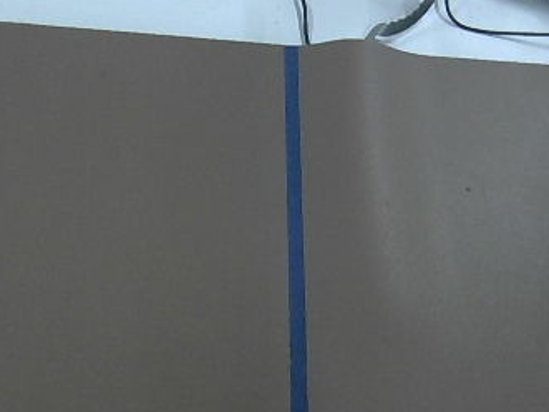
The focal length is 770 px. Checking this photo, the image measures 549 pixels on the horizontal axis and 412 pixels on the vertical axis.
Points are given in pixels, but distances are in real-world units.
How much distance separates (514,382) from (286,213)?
17.3cm

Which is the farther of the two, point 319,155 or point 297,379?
point 319,155

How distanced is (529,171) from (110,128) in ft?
0.941

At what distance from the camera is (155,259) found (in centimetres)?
46.9

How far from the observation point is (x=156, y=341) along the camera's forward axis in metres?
0.441

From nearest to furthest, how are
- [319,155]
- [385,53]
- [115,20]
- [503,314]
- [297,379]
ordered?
[297,379] < [503,314] < [319,155] < [385,53] < [115,20]

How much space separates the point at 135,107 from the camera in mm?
528

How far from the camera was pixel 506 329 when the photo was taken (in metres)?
0.466

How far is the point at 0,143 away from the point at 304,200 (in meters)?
0.199

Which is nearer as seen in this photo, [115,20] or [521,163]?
[521,163]

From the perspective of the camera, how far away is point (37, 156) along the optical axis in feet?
1.639

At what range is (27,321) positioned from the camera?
1.446 feet

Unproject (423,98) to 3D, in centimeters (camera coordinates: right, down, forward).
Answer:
(10.7, -7.7, 55.8)

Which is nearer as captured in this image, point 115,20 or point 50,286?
point 50,286

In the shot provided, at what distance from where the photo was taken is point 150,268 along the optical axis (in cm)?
46.6

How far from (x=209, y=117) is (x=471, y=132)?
0.604ft

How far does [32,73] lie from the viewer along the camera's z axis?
1.754 feet

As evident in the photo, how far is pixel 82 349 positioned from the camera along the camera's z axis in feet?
1.426

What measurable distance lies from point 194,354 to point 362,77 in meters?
0.243

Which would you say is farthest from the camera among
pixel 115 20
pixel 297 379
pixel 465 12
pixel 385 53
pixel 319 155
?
pixel 465 12

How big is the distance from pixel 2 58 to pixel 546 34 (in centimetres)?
46.6

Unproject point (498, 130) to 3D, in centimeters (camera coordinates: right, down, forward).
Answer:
(15.9, -5.3, 54.9)

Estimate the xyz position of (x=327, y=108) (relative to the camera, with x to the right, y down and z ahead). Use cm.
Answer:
(3.7, -6.8, 54.3)
